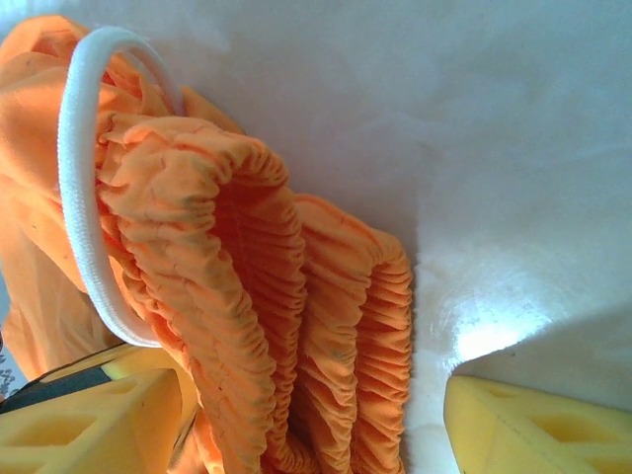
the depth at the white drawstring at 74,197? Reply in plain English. The range from the camera to the white drawstring at 74,197 is 70 millimeters.
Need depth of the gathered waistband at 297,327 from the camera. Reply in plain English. Seen from the camera, the gathered waistband at 297,327 lies at a depth of 80 millimeters.
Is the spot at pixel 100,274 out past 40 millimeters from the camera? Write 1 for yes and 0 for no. 1
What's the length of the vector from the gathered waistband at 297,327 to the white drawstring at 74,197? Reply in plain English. Taking depth into account, the gathered waistband at 297,327 and the white drawstring at 74,197 are 48 millimeters apart.
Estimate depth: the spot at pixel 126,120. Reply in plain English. In camera coordinates, the spot at pixel 126,120 has a depth of 76 millimeters.
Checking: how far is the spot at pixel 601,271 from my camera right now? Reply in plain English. From the lens, the spot at pixel 601,271 is about 61 millimeters away.
